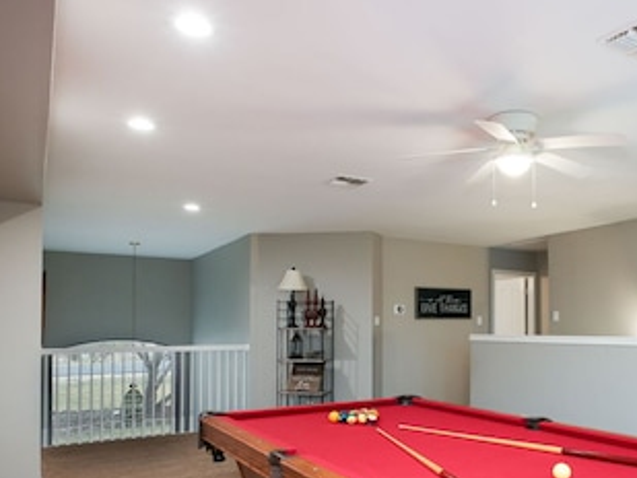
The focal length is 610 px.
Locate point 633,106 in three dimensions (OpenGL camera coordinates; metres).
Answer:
(1.55, 0.66, -2.85)

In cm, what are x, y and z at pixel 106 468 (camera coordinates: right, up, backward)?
(-167, -188, -522)

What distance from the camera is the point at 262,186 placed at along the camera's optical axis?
16.1 feet

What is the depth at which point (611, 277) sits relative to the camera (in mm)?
5852

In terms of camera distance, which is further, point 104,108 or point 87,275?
point 87,275

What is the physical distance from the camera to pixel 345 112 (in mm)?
3196

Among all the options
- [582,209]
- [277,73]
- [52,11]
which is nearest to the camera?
[52,11]

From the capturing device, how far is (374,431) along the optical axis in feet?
9.05

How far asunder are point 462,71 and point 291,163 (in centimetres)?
180

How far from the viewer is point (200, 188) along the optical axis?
16.6ft

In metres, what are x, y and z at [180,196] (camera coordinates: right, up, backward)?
(-1.07, 0.32, -5.39)

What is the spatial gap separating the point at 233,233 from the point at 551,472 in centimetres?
573

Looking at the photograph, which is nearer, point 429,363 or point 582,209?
point 582,209

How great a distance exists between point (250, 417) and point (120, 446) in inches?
135

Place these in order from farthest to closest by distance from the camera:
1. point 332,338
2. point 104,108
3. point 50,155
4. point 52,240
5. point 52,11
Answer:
point 52,240
point 332,338
point 50,155
point 104,108
point 52,11

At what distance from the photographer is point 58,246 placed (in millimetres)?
9128

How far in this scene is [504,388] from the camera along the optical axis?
5369mm

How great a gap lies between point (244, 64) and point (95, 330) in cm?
777

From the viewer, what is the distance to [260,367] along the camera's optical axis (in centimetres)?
693

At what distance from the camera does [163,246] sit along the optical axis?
28.3 ft

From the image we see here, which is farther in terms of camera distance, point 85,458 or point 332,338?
point 332,338

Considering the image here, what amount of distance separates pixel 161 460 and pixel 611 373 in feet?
12.5

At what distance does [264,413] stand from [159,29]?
187cm
